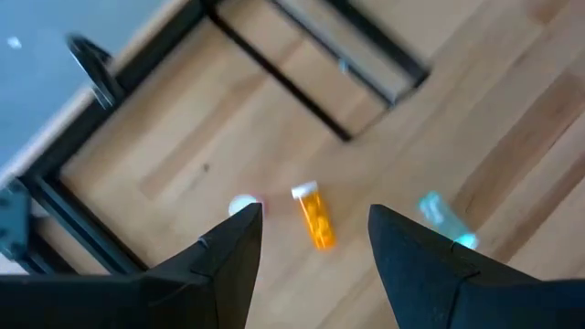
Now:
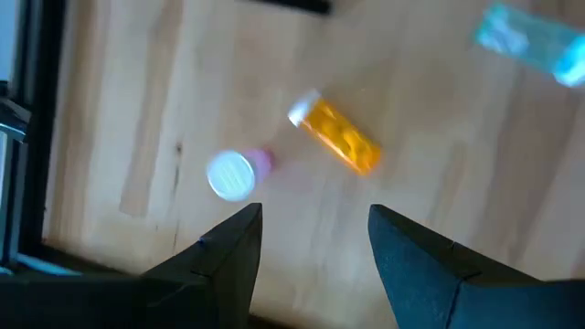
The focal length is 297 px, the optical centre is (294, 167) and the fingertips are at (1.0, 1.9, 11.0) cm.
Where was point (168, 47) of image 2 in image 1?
[237, 103]
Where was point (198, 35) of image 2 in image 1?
[261, 108]
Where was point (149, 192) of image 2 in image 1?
[167, 184]
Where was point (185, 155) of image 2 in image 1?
[208, 175]
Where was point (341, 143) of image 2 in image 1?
[314, 222]
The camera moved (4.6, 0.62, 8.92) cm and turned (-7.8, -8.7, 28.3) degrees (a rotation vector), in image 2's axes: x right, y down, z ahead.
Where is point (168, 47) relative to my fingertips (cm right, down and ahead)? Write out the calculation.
Match in image 1: (237, 103)
Lens distortion: small
Corrected for the turn = (237, 103) rotated by (7.8, 8.7, -28.3) degrees = (247, 88)
Shift in x = 247 - 168 = 79 px
Pixels from centre = 247 - 294 = -47 px
Depth = (focal length * move right - pixels from centre * move ahead) / shift = (297 * 4.6 - (-47) * 8.92) / 79 = (1366.2 - (-419.24)) / 79 = 1785.44 / 79 = 22.6 cm
Right of the camera = (x - centre x) * depth / focal length = (168 - 294) * 22.6 / 297 = -9.6 cm
Down from the camera = (y - centre y) * depth / focal length = (47 - 167) * 22.6 / 297 = -9.1 cm
Offset = (right, down, depth) - fingertips = (-9.6, -9.1, 22.6) - (1.0, 1.9, 11.0) = (-10.6, -11.0, 11.6) cm
Between the fingers? no
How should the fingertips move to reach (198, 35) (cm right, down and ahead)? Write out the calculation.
Match in image 1: (261, 108)
Lens distortion: small
Corrected for the turn = (261, 108) rotated by (7.8, 8.7, -28.3) degrees = (270, 80)
Shift in x = 270 - 198 = 72 px
Pixels from centre = 270 - 294 = -24 px
Depth = (focal length * move right - pixels from centre * move ahead) / shift = (297 * 4.6 - (-24) * 8.92) / 72 = (1366.2 - (-214.08)) / 72 = 1580.28 / 72 = 21.9 cm
Right of the camera = (x - centre x) * depth / focal length = (198 - 294) * 21.9 / 297 = -7.1 cm
Down from the camera = (y - centre y) * depth / focal length = (35 - 167) * 21.9 / 297 = -9.7 cm
Offset = (right, down, depth) - fingertips = (-7.1, -9.7, 21.9) - (1.0, 1.9, 11.0) = (-8.1, -11.6, 10.9) cm
Between the fingers? no
